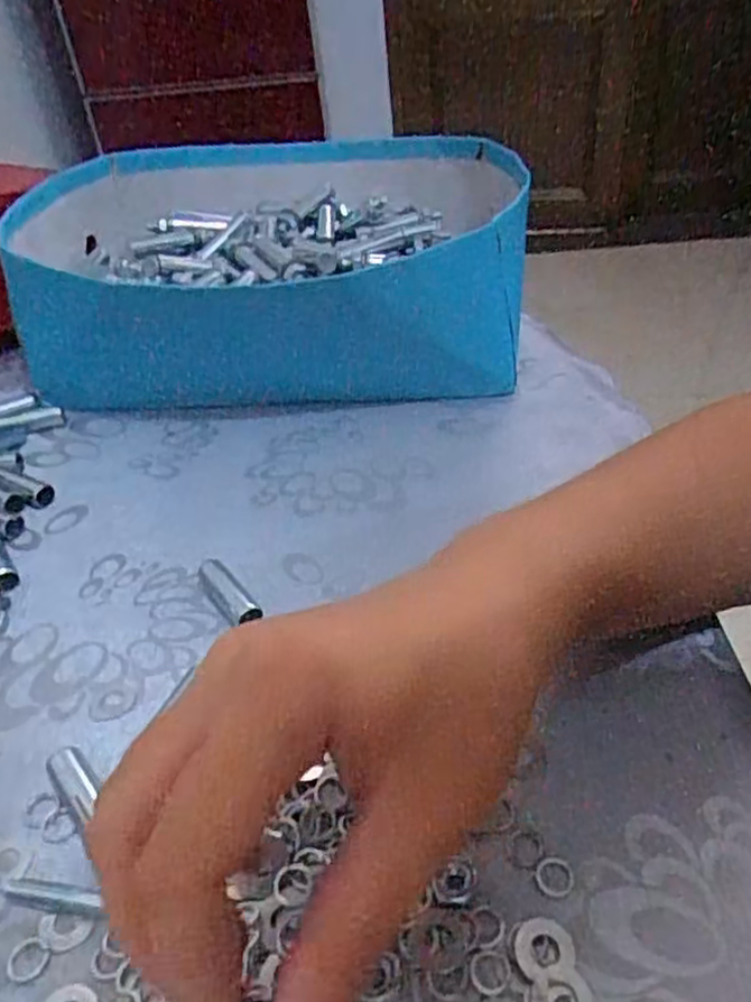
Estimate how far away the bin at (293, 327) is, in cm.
49.9
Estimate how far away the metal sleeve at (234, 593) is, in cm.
32.3
